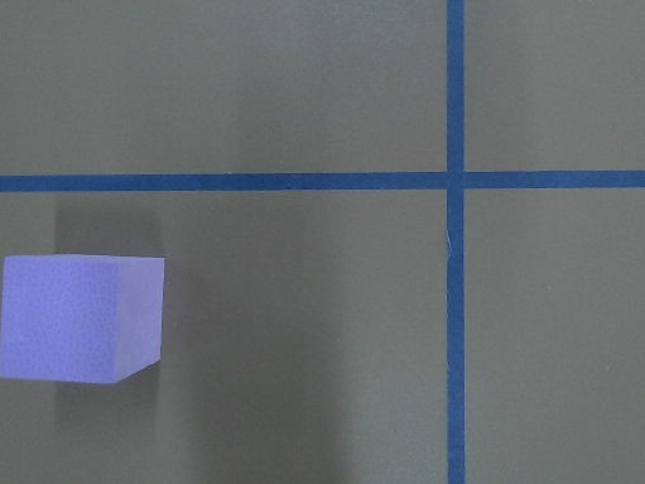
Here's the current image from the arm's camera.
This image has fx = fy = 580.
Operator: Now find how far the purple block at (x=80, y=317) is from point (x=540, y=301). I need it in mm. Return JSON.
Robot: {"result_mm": 250}
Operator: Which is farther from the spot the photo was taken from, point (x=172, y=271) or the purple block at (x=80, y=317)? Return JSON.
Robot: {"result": "point (x=172, y=271)"}
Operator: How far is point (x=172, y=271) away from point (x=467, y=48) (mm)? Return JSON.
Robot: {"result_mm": 219}
